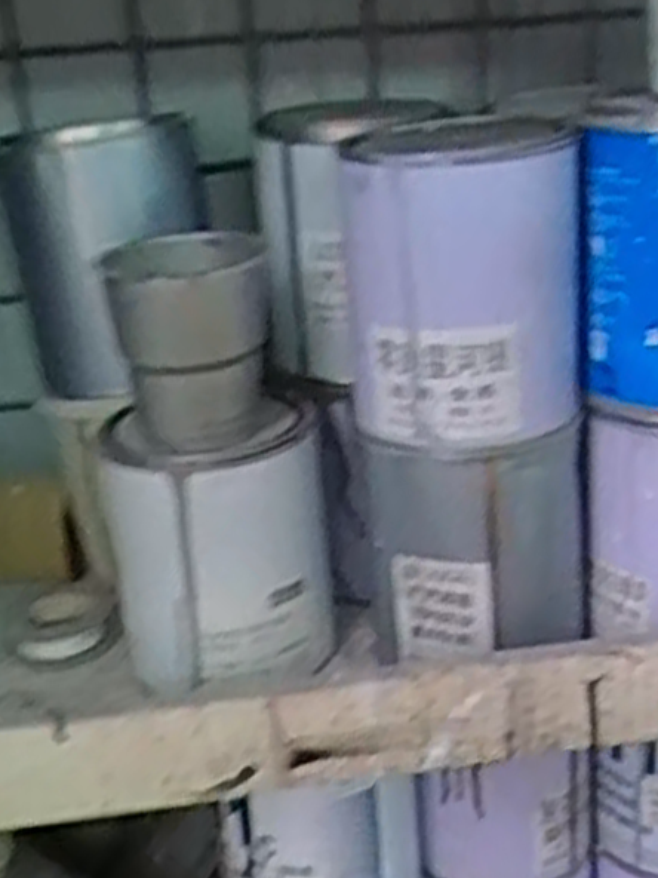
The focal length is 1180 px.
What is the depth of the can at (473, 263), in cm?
53.6
